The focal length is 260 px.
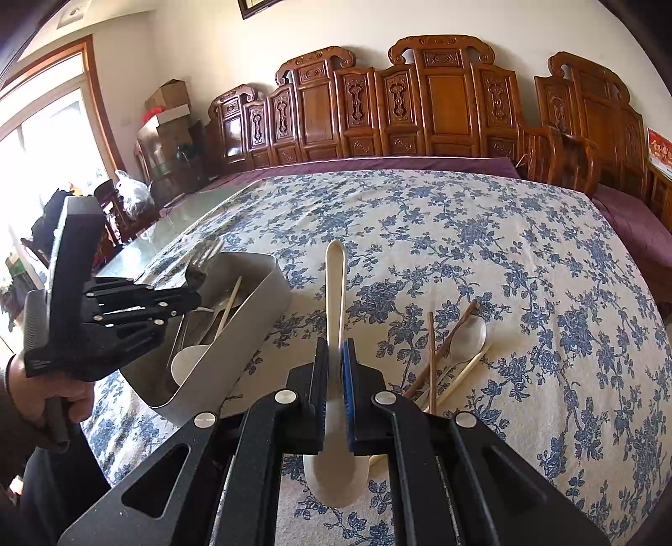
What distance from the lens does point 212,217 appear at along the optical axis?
2.055ft

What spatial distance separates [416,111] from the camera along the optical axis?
38.88 inches

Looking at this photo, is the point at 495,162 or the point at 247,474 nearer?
the point at 247,474

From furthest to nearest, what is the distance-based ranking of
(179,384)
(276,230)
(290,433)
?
(276,230) > (179,384) > (290,433)

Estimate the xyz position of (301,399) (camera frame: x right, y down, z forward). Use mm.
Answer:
(-11, 39, 81)

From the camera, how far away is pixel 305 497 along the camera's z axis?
13.8 cm

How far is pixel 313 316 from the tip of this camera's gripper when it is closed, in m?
0.152

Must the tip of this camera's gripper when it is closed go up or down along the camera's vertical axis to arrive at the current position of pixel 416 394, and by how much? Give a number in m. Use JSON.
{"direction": "down", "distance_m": 0.053}

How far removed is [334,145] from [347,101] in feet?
0.861

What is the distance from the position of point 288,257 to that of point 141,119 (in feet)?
7.792

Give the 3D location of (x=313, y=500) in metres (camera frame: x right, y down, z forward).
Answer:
(-0.015, 0.155, 0.136)

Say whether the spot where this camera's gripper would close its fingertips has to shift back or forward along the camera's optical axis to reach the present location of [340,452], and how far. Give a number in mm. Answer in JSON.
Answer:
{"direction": "back", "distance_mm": 32}

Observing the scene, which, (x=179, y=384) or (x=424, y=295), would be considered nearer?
(x=179, y=384)

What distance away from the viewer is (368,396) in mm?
83

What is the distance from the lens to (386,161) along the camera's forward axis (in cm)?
105.8

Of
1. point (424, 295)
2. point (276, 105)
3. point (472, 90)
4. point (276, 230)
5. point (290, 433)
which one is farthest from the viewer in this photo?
point (276, 105)

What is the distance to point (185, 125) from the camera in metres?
1.552

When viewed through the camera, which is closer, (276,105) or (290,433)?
(290,433)

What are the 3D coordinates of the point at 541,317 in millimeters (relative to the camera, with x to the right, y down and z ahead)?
(214, 35, 203)

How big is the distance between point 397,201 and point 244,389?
0.401m

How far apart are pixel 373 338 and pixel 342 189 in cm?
41.7

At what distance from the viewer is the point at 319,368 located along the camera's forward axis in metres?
0.097

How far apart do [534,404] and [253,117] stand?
188.3 cm

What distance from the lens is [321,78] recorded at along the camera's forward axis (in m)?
1.092

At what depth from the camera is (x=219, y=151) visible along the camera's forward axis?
5.500 ft

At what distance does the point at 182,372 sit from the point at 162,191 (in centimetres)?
179.6

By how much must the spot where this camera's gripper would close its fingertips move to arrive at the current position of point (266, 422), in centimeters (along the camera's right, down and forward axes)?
(-2.1, 0.4, -6.3)
